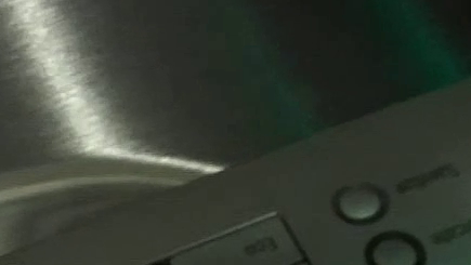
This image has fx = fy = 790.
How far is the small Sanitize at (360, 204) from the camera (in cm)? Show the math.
Real size ≈ 1.3 cm
Endpoints: (334, 210), (387, 199)
Apparent size = √((387 - 334)² + (210 - 199)²) = 54 px
Depth = focal length × real size / apparent size = 790 × 1.3 / 54 = 19.0 cm
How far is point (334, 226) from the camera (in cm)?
18.8
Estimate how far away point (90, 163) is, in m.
0.246
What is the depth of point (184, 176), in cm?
23.3
